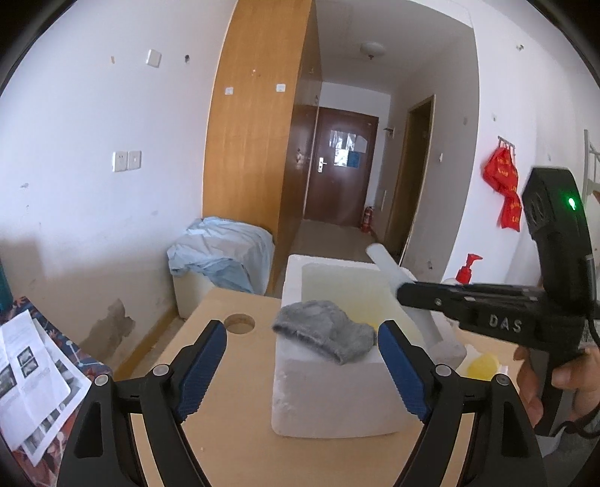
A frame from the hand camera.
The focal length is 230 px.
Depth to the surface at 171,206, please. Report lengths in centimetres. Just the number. 117.1
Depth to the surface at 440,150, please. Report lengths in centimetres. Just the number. 158.4
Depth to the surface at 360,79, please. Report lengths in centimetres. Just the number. 264.0
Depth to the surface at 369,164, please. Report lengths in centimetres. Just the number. 356.1
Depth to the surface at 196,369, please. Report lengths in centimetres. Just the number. 7.6
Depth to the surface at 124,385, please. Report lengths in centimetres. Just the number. 5.9
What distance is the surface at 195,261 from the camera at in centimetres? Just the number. 116.1
